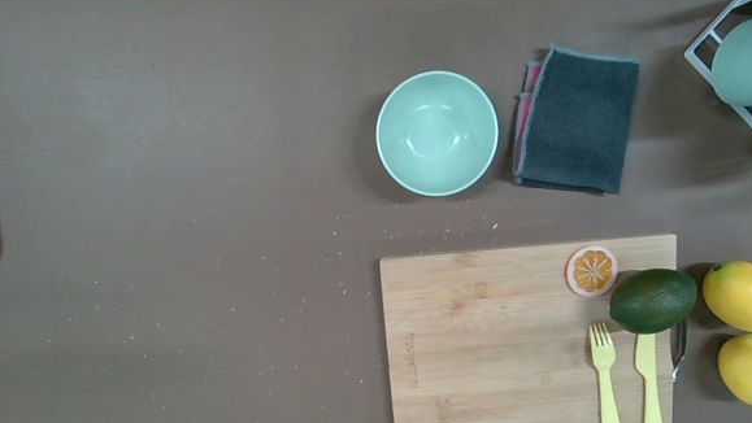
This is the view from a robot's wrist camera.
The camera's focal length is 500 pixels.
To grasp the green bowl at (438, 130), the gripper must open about 12.0 centimeters.
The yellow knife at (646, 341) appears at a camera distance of 56.5 centimeters.
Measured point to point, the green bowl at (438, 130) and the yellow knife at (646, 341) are 33.4 centimeters apart.
